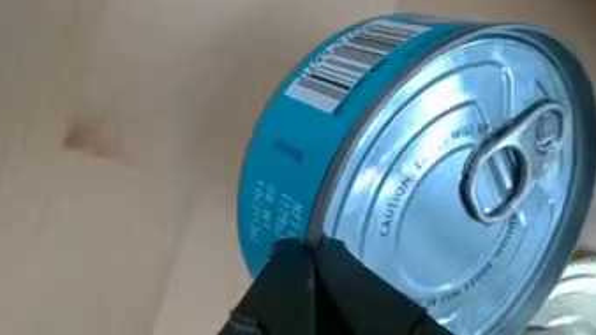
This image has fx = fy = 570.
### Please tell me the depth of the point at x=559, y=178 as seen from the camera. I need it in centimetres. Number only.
14.2

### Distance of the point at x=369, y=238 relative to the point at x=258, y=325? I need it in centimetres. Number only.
5.0

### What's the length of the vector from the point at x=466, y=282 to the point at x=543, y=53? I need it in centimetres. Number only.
5.4

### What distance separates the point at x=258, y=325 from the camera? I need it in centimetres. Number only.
7.2

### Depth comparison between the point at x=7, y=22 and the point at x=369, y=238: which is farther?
point at x=7, y=22

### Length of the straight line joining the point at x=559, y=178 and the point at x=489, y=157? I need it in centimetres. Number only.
2.5

